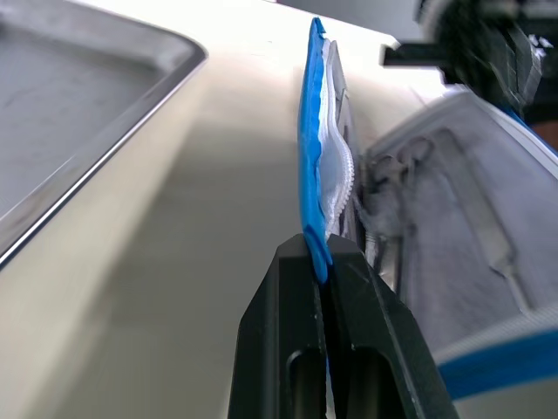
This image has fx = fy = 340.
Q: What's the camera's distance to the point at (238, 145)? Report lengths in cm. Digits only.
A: 21.7
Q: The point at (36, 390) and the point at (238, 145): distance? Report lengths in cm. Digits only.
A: 15.9
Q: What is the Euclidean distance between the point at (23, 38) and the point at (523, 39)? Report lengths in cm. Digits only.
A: 34.8
